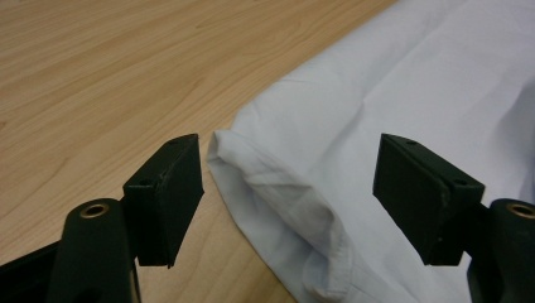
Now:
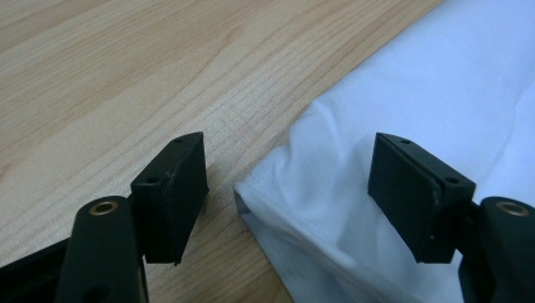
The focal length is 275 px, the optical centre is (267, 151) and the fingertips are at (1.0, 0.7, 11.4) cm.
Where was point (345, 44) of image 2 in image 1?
[266, 83]
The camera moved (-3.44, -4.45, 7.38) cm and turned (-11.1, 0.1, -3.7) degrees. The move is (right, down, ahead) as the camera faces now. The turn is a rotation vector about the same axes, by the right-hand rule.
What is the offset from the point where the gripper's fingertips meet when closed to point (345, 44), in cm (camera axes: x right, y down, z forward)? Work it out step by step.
Same point in image 1: (266, 83)
Lens distortion: small
Corrected for the turn = (266, 83) rotated by (11.1, -0.1, 3.7) degrees = (272, 23)
Disparity in x = 272 - 345 = -73 px
Pixels from centre = 272 - 267 = 5 px
Depth = (focal length × move right - pixels from centre × move ahead) / disparity = (275 × (-3.44) - 5 × 7.38) / (-73) = (-946 - 36.9) / (-73) = -982.9 / (-73) = 13.5 cm
Right of the camera = (x - centre x) × depth / focal length = (345 - 267) × 13.5 / 275 = 3.8 cm
Down from the camera = (y - centre y) × depth / focal length = (44 - 151) × 13.5 / 275 = -5.3 cm
From the fingertips = (right, down, depth) - fingertips = (3.8, -5.3, 13.5) - (1.0, 0.7, 11.4) = (2.8, -6.0, 2.1) cm
Would closing now pinch that exact spot? no
